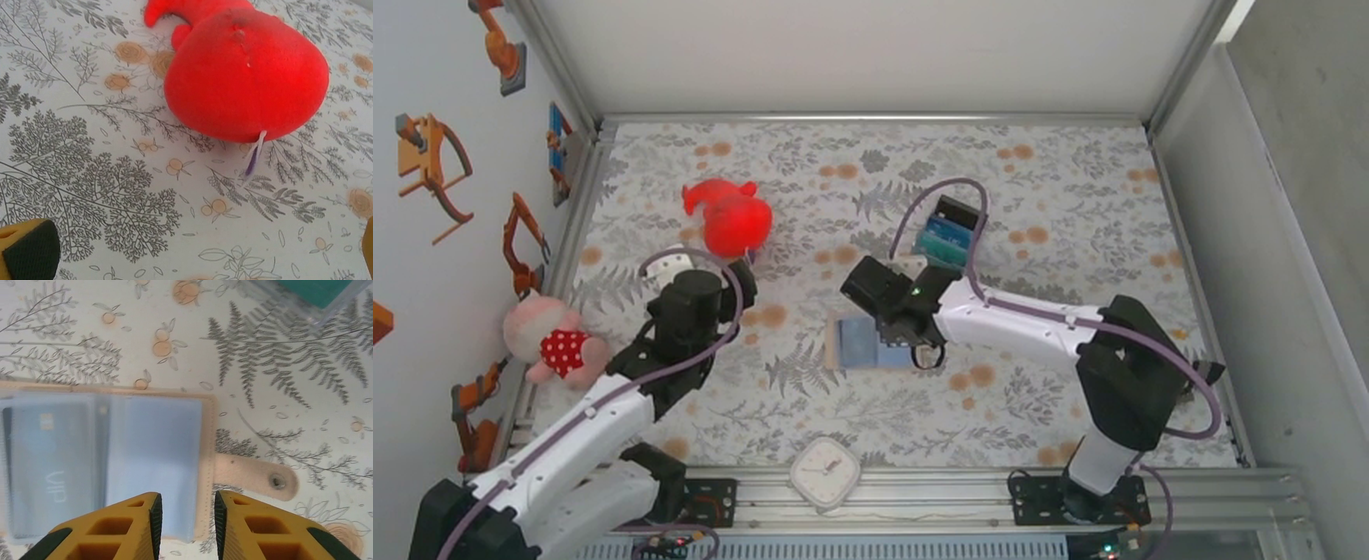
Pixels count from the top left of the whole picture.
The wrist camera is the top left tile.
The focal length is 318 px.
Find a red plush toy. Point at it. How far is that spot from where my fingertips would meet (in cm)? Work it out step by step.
Where the fingertips would meet: pixel (209, 233), depth ~ 9.3 cm
Red plush toy: pixel (242, 71), depth ~ 21.1 cm
Forward = object depth - fingertip depth = 21.1 - 9.3 = 11.8 cm
Right of the fingertips ~ 2.4 cm
Down from the fingertips ~ -6.4 cm
Total distance = sqrt(forward**2 + right**2 + down**2) = sqrt(11.8**2 + 2.4**2 + (-6.4)**2) = 13.6 cm
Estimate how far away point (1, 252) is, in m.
0.071
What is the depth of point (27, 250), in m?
0.080
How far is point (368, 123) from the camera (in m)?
0.351
